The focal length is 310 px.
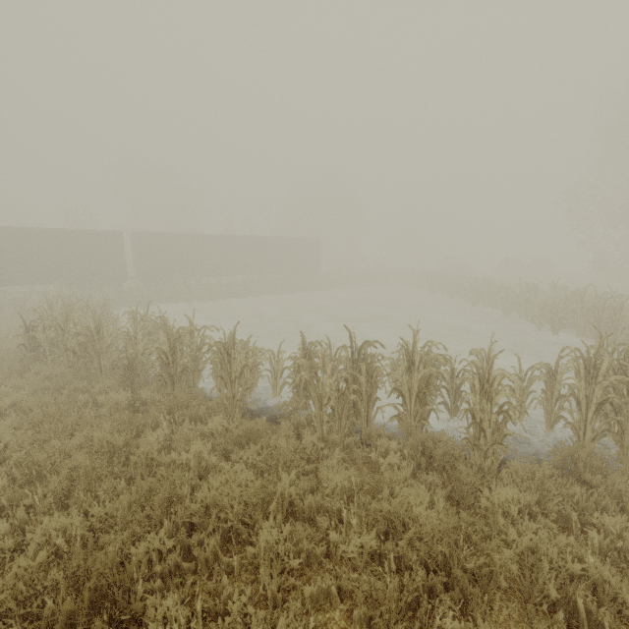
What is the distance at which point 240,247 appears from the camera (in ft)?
98.5

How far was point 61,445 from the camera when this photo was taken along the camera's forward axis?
15.6 ft

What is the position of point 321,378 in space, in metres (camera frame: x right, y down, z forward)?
(0.12, 1.06, 5.19)

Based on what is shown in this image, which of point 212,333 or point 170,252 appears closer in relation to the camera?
point 212,333

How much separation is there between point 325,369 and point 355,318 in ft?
41.6

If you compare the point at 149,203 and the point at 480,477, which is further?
the point at 149,203

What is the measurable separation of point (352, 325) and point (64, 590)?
15.5m

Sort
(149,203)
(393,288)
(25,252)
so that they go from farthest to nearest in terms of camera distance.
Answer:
(149,203) > (393,288) > (25,252)

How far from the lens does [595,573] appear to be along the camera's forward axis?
283cm

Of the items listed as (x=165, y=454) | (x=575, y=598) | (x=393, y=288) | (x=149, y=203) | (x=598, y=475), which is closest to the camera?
(x=575, y=598)

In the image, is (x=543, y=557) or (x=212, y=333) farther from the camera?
(x=212, y=333)

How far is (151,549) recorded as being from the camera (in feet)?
10.6

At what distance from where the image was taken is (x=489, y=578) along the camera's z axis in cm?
305

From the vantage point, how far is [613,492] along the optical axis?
386 cm

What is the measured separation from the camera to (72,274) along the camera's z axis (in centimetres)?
2264

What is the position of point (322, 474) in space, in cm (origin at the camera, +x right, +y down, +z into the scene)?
(12, 223, 438)

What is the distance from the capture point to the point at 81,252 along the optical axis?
74.7 ft

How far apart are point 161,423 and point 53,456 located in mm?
1636

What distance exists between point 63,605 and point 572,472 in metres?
5.99

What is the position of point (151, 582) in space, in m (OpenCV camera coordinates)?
(-1.54, 2.53, 2.97)
